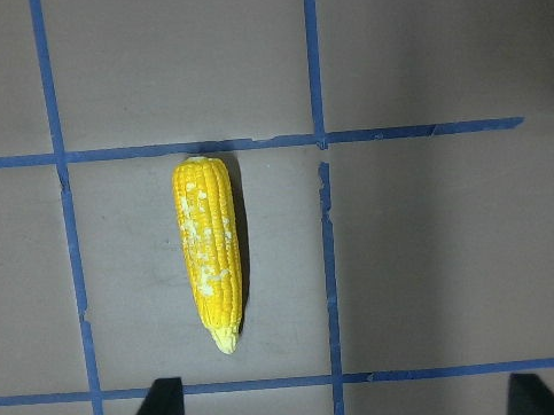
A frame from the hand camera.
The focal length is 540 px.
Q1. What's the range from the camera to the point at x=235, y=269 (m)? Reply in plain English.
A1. Roughly 0.469 m from the viewpoint.

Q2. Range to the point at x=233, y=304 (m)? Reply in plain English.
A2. That's 0.473 m.

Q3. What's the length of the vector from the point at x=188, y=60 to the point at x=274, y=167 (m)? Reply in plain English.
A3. Straight line: 0.119 m.

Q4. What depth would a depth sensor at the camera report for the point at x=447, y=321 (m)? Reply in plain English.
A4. It's roughly 0.505 m from the lens.

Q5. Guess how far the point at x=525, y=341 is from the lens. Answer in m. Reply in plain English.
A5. Close to 0.506 m.

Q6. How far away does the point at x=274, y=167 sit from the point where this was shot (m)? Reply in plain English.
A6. About 0.482 m.

